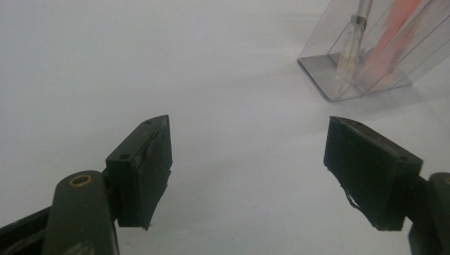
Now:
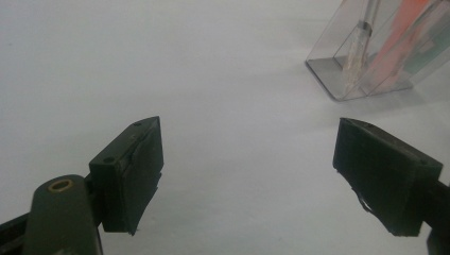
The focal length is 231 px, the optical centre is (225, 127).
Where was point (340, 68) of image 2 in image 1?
[334, 66]
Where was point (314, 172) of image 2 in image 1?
[307, 180]
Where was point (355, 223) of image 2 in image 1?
[351, 235]
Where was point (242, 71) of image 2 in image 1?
[230, 72]
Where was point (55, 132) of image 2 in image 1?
[20, 144]
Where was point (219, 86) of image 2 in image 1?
[204, 88]
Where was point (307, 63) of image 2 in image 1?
[299, 61]
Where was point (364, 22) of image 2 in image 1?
[358, 17]
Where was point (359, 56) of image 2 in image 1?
[353, 53]
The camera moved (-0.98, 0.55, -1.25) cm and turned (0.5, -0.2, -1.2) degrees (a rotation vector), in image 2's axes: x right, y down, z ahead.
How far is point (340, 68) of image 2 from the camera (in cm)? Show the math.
Same point in image 1: (334, 66)
Lens distortion: small
Corrected for the turn = (334, 66) rotated by (-0.5, 0.2, 1.2) degrees = (336, 70)
Parallax in x = 336 - 340 = -4 px, too small to triangulate
Depth ≈ 21.9 cm
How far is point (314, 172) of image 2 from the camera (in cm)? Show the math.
Same point in image 1: (307, 180)
Lens distortion: small
Corrected for the turn = (307, 180) rotated by (-0.5, 0.2, 1.2) degrees = (307, 184)
Parallax in y = 184 - 172 = 12 px
Pixels from centre = 184 - 127 = 57 px
Depth = (focal length * move down - pixels from centre * move ahead) / parallax = (231 * 0.55 - 57 * (-1.25)) / 12 = (127.05 - (-71.25)) / 12 = 198.3 / 12 = 16.5 cm
